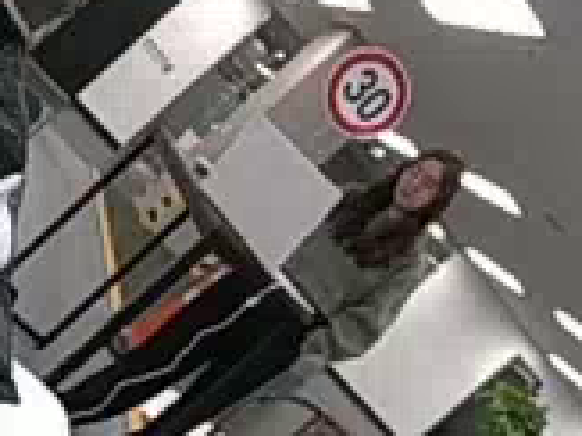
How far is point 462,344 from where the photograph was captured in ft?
26.928

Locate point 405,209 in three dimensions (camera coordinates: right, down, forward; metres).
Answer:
(0.370, -0.031, 2.632)

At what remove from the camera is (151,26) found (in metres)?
6.898

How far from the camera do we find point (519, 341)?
27.856 feet

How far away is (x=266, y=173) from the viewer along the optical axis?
2.045 m

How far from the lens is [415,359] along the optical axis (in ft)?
26.244

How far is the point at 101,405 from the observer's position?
2469 millimetres

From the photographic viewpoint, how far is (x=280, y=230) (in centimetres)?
200.7

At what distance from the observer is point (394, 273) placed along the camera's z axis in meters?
2.663

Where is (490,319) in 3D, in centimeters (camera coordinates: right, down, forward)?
(204.9, 105.7, 833.2)

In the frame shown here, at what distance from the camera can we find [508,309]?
8389 mm
